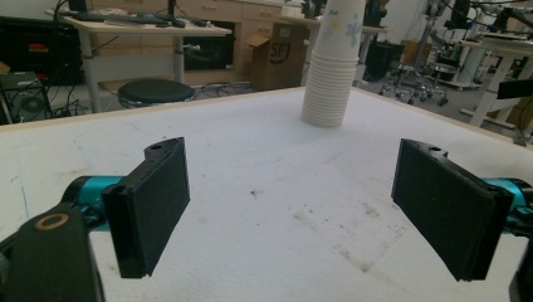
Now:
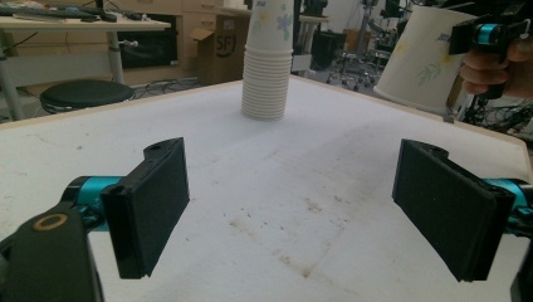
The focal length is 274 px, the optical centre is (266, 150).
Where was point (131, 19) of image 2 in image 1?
[197, 25]
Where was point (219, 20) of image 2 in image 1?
[275, 28]
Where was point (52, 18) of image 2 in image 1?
[133, 23]
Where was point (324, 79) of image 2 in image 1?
[377, 91]
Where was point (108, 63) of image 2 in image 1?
[172, 64]
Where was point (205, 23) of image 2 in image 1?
[262, 30]
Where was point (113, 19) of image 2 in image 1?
[182, 25]
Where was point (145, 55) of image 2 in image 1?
[203, 59]
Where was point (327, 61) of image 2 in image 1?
[381, 72]
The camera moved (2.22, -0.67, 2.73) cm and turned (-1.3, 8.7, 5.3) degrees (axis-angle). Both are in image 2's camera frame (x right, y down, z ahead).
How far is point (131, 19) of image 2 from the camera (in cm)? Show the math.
In image 1: (197, 25)
Lens distortion: small
With the camera's turn undone = (197, 25) rotated by (1.3, -8.7, -5.3) degrees = (137, 20)
Disparity in x = 137 - 131 = 6 px, too small to triangulate
Depth ≈ 151.3 cm
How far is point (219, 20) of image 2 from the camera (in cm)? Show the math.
In image 1: (275, 28)
Lens distortion: small
With the camera's turn undone = (275, 28) rotated by (1.3, -8.7, -5.3) degrees = (221, 21)
Disparity in x = 221 - 219 = 2 px, too small to triangulate
Depth ≈ 249.4 cm
